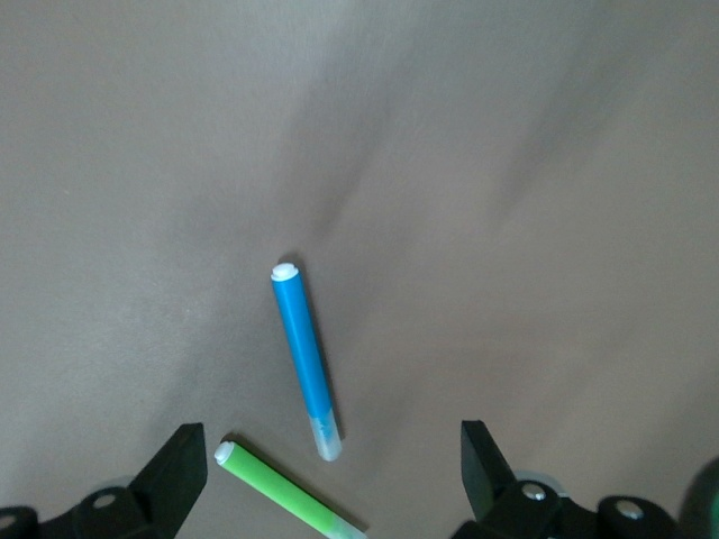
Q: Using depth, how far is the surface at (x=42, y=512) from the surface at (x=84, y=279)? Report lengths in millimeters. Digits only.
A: 169
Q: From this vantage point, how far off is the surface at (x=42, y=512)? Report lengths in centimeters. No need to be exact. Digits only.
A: 28
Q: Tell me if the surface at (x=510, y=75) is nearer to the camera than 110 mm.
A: no
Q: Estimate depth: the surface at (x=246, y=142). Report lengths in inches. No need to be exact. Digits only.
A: 9
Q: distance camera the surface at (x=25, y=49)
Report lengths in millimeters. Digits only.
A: 199
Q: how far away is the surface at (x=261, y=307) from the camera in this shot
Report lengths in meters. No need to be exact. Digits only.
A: 0.25
